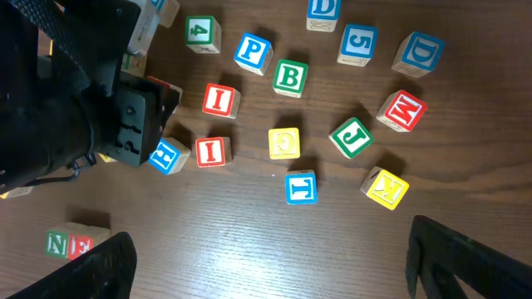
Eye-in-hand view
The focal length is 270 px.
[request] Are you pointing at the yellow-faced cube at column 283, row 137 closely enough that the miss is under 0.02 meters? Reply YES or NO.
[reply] NO
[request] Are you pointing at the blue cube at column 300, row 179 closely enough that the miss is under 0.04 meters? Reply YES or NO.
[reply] NO
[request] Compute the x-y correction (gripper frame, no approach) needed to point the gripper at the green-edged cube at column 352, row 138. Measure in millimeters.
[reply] The sideways and vertical offset from the gripper's axis to the green-edged cube at column 352, row 138 is 85 millimeters to the right and 28 millimeters down.
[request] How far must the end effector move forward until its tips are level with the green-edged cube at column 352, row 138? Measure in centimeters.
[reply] Still 17.0 centimeters.
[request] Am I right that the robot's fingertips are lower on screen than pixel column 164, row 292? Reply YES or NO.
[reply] NO.
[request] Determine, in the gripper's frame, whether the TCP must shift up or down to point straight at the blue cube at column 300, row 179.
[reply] To aim directly at the blue cube at column 300, row 179, the end effector must shift, in its own frame, down.
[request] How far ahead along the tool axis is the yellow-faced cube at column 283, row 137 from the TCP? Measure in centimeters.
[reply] 17.9 centimeters forward.
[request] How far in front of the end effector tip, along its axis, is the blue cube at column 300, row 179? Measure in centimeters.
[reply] Roughly 16.0 centimeters.
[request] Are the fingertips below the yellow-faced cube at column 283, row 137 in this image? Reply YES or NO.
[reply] YES.
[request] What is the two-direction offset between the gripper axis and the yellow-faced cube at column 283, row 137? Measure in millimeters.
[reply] You'd move 19 millimeters to the right and 32 millimeters down.
